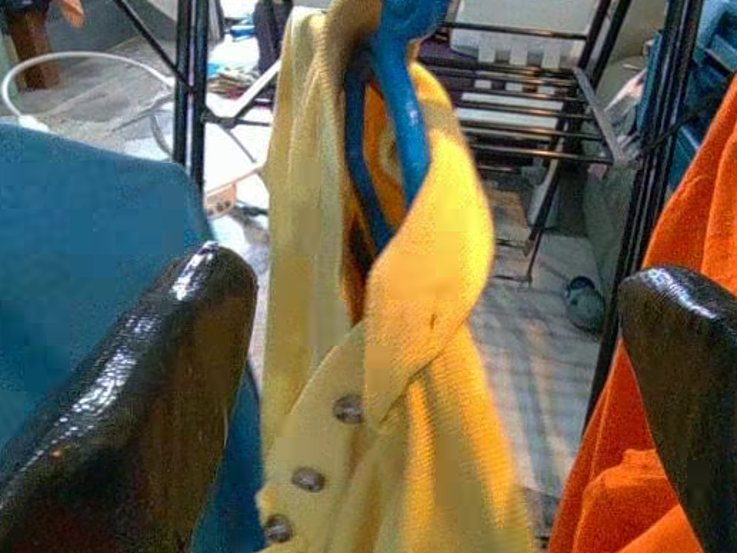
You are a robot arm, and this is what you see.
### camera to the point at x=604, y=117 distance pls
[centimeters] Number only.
83.6

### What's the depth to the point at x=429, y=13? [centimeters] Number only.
12.4

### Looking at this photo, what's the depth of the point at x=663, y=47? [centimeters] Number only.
68.1

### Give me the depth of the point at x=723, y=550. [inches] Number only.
2.8

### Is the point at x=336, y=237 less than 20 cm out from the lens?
Yes

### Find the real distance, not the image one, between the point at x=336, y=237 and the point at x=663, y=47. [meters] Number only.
0.699

